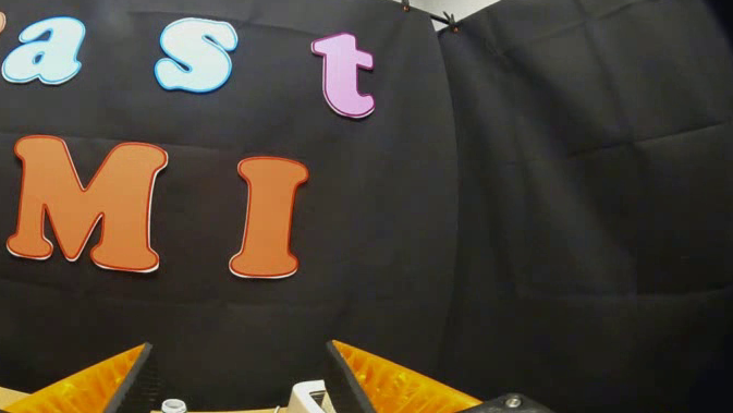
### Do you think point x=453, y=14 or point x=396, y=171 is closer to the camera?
point x=396, y=171

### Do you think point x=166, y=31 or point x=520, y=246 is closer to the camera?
point x=166, y=31

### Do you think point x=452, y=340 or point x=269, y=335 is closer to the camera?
point x=269, y=335

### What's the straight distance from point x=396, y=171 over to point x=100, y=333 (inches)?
36.9

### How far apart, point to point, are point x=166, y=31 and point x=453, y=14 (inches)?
43.6

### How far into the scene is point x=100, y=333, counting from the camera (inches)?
23.1

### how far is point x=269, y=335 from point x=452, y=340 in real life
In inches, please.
22.3

